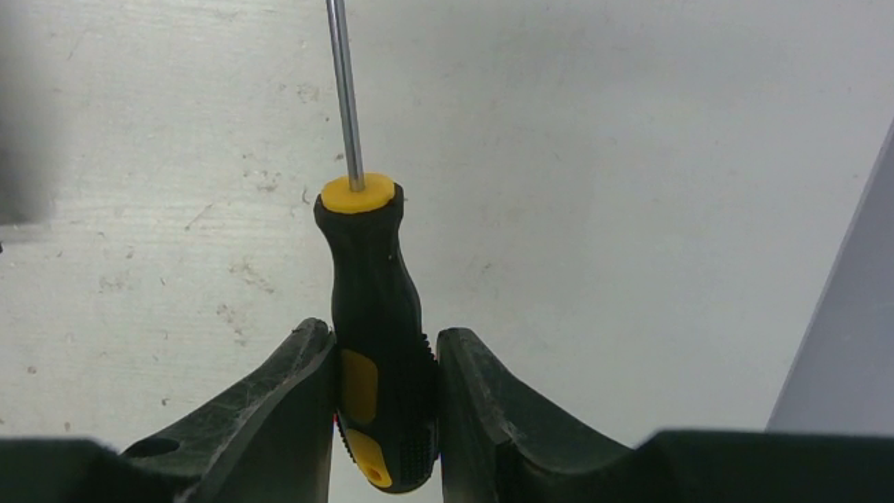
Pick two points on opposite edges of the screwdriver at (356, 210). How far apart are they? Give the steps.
True size ~ 1.8 cm
Edges: (314, 215), (403, 205)
Size in the image = sqrt((403 - 314)**2 + (215 - 205)**2) = 90 px
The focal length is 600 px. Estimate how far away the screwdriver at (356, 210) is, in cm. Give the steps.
Distance = focal length * true size / size in the image = 600 * 1.8 / 90 = 12.0 cm
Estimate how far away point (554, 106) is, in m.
0.315
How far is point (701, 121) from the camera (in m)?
0.325
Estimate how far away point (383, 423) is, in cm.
13.3
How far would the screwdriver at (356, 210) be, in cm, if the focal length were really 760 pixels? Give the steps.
Distance = focal length * true size / size in the image = 760 * 1.8 / 90 = 15.2 cm
